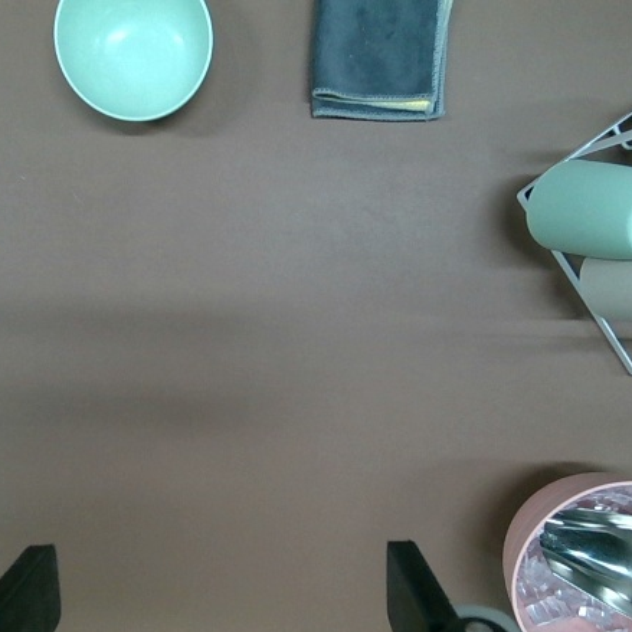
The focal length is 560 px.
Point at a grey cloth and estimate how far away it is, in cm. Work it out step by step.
Position in the image: (377, 49)
Edge pixels: (313, 60), (444, 60)
Apparent size = 444 - 313 = 131 px
True size ~ 11.9 cm
Depth = focal length * true size / apparent size = 560 * 11.9 / 131 = 50.9 cm
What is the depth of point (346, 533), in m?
0.594
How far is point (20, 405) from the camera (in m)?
0.580
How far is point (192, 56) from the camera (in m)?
0.497
